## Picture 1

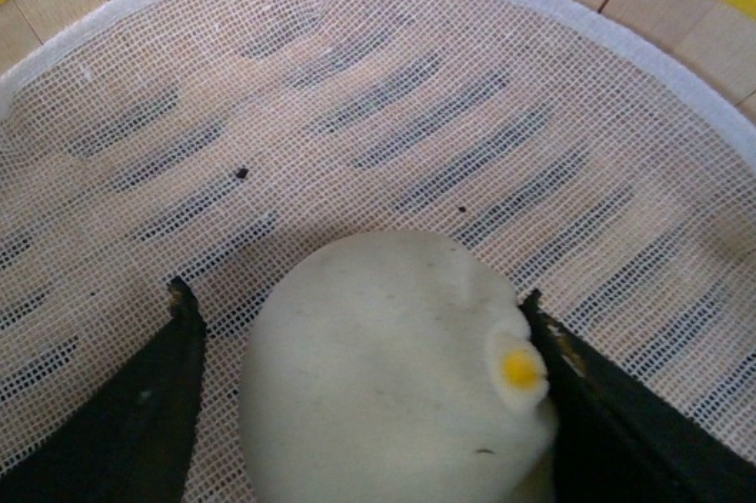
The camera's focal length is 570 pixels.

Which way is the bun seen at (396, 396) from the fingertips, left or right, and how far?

right by 3 millimeters

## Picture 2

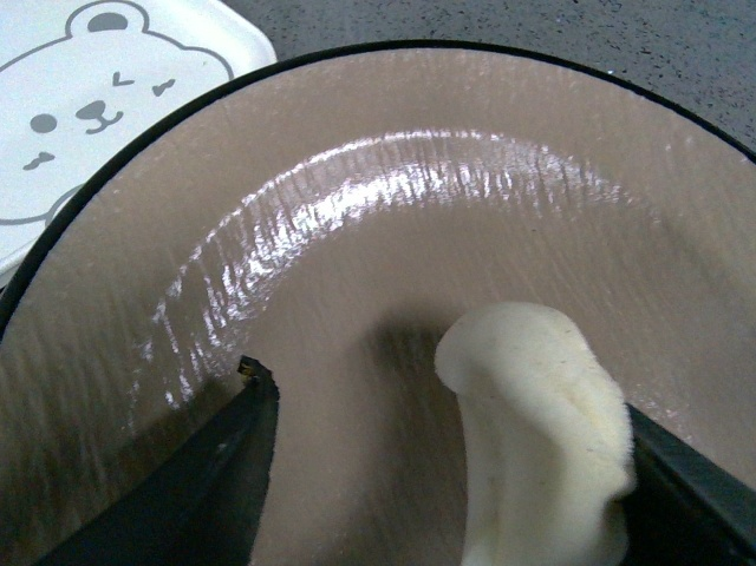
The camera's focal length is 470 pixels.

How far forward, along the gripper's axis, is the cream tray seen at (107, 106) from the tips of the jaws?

approx. 120 millimeters

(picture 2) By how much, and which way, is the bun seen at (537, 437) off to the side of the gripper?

right by 17 millimeters

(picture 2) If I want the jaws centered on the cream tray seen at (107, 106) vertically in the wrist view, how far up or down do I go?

up by 40 millimeters

